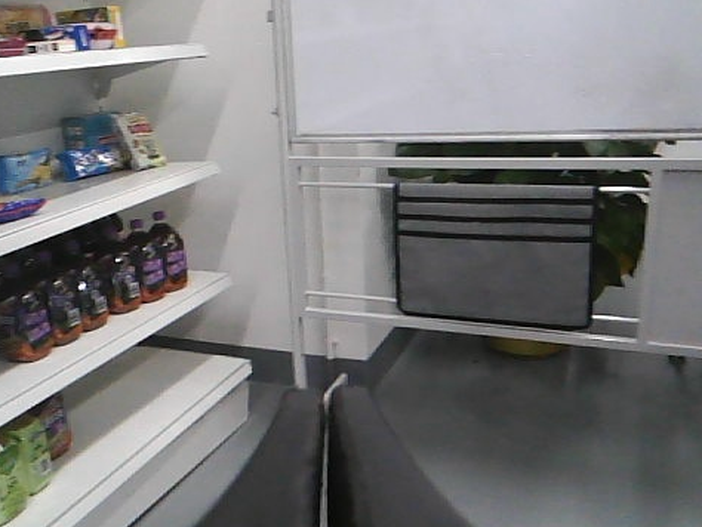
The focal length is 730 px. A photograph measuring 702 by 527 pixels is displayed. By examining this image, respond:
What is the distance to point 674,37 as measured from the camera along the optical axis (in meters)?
1.286

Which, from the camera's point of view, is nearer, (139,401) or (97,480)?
(97,480)

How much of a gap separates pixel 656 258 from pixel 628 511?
57.6 centimetres

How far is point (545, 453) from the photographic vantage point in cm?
181.9

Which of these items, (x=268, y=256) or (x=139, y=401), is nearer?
(x=139, y=401)

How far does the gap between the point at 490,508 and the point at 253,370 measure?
2.887ft

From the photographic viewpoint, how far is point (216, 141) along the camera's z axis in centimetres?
205.5

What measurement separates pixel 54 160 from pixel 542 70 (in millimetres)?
1134

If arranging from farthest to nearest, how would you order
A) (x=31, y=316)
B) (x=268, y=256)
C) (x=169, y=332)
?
(x=169, y=332)
(x=268, y=256)
(x=31, y=316)

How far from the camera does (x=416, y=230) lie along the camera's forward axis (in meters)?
1.539

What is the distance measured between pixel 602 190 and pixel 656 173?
0.319ft

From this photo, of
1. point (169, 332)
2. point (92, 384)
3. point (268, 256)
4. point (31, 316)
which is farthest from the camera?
point (169, 332)

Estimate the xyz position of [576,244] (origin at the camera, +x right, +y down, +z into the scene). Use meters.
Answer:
(0.433, -0.036, 1.434)

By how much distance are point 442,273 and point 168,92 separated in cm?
101.4

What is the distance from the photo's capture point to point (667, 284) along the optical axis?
1.408 metres

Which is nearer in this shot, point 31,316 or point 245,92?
point 31,316

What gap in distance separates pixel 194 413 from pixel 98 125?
30.08 inches

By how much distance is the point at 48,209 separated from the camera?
4.737 feet

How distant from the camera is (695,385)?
2.127 metres

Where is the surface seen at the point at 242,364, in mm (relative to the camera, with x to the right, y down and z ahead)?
(-298, 277, 1988)

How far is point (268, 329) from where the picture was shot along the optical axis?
2176 millimetres

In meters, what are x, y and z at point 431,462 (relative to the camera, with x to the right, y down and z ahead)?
(0.195, 0.485, 1.800)

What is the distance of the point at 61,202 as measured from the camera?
150.1cm
